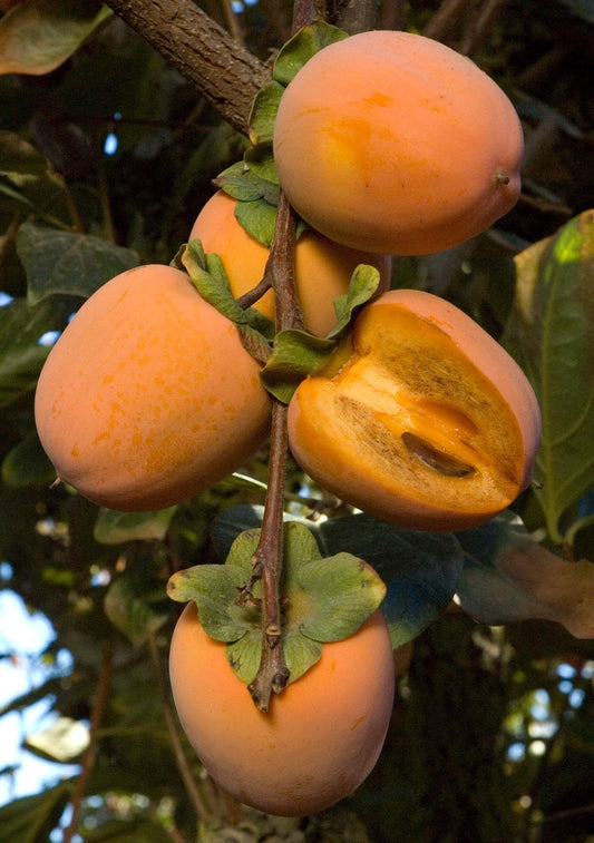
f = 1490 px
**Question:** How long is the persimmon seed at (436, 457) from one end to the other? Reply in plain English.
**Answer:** The estimated length of the persimmon seed at (436, 457) is 23 millimeters.

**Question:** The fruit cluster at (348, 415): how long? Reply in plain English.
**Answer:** From one end to the other, the fruit cluster at (348, 415) is roughly 222 millimeters.

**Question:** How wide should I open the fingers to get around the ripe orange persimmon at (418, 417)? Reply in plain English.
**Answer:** The breadth of the ripe orange persimmon at (418, 417) is about 64 millimeters.

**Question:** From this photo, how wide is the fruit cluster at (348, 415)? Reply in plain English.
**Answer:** The width across the fruit cluster at (348, 415) works out to 140 millimeters.

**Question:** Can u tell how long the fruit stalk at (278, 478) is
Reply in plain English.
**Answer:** Physically, the fruit stalk at (278, 478) is about 141 millimeters in length.

